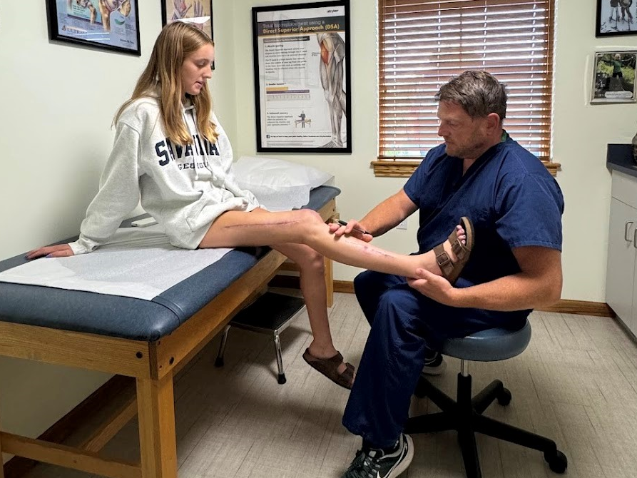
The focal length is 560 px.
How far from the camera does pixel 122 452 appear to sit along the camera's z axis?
6.14ft

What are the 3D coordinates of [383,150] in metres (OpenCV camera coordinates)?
(0.38, -0.51, 3.22)

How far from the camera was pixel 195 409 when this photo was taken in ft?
6.95

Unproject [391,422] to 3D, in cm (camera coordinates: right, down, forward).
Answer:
(20, 51, 155)

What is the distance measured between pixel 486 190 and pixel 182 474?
4.16ft

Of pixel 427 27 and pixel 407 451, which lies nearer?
pixel 407 451

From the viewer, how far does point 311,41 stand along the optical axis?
318cm

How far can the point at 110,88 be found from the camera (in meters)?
2.18

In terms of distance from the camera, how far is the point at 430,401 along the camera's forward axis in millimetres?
2173

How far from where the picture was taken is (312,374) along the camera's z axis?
93.4 inches

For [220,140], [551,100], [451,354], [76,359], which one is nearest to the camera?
[76,359]

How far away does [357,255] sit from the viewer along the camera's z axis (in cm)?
173

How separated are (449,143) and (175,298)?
911 millimetres

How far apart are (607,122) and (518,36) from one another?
634 mm

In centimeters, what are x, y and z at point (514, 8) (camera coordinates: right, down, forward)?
(101, -119, 287)

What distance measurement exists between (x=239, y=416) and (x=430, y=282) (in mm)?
980

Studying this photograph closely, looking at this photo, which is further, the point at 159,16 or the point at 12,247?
the point at 159,16

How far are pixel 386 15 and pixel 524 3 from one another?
28.1 inches

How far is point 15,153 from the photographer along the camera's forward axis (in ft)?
5.71

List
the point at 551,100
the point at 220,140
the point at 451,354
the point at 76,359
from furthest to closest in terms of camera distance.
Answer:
the point at 551,100 > the point at 220,140 > the point at 451,354 > the point at 76,359

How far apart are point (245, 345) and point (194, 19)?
57.7 inches

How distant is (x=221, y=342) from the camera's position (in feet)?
8.09

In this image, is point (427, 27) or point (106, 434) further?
point (427, 27)
